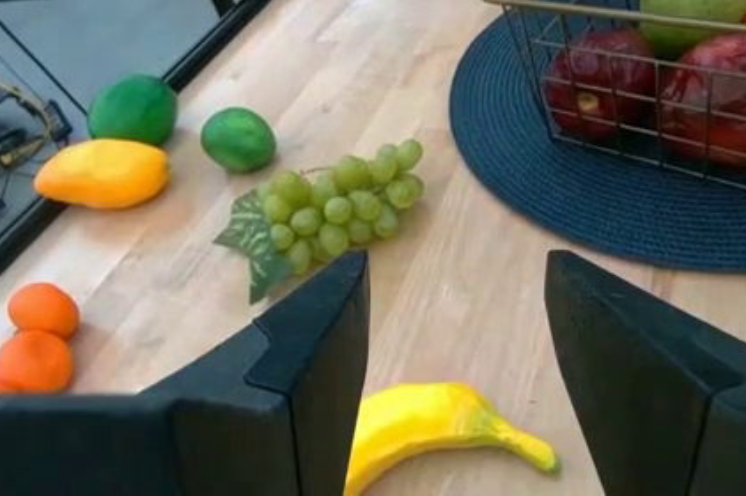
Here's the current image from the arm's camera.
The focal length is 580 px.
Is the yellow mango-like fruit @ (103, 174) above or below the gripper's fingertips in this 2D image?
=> above
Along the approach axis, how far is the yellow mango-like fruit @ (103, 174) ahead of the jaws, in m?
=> 0.340 m
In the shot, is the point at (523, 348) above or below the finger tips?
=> below
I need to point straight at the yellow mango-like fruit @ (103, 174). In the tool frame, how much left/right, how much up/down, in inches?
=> 10.0 in to the left; 3.8 in down
